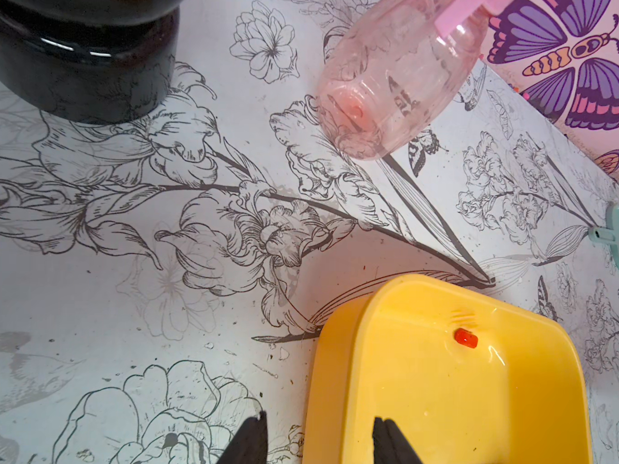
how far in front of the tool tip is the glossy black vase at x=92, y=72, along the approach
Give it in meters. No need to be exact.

approx. 0.10 meters

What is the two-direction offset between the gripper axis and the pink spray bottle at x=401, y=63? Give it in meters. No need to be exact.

0.05 meters right and 0.11 meters up

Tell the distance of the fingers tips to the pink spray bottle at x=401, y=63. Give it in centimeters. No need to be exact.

approx. 19 centimeters

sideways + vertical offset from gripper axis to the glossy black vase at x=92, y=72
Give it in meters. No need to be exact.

0.10 meters left and 0.10 meters up

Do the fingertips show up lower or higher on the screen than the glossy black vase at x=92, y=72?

lower

